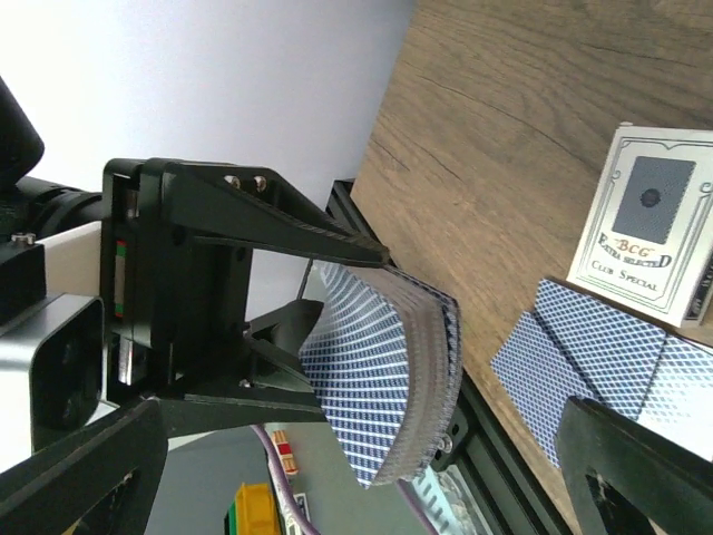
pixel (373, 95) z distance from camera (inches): 22.3
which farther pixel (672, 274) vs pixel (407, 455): pixel (672, 274)
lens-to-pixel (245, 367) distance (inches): 8.1
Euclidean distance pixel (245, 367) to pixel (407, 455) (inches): 3.9
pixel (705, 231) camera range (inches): 7.7
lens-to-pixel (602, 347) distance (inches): 9.9
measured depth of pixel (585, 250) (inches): 9.7
